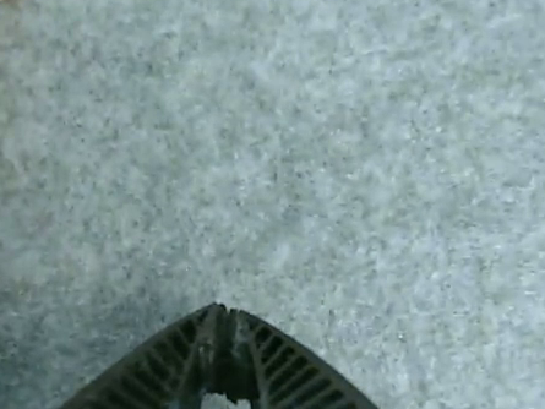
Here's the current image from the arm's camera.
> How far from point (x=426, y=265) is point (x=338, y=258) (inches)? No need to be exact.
Approximately 1in
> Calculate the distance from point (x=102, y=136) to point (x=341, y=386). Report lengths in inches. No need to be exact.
Approximately 4in
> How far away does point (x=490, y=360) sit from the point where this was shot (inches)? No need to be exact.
Approximately 5in
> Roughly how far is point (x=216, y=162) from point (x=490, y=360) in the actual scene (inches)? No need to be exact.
Approximately 3in
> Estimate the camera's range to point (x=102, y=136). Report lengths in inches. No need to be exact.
Approximately 6in
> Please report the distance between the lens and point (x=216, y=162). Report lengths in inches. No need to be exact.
Approximately 6in
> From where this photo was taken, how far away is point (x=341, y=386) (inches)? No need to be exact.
Approximately 4in
